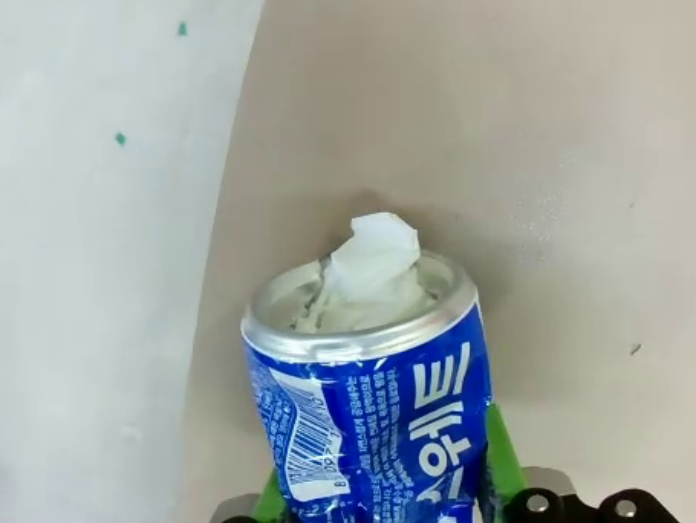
Does the camera see pixel (x=650, y=386) from a shorter distance than pixel (x=410, y=271)? Yes or no? no
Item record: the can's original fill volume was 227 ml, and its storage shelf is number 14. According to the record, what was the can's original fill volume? The can's original fill volume was 227 ml.
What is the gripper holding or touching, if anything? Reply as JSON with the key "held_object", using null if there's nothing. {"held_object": "blue can with white paper stuffed in the top"}
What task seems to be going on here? Picking up or moving trash
Estimate, in the real 3D scene, the distance from pixel (x=606, y=210) to pixel (x=291, y=46). roughly 9.4 centimetres
Depth of the blue-and-white can near (x=374, y=441) from the viewer? roughly 10.6 centimetres
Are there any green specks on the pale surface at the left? Yes, two small ones.
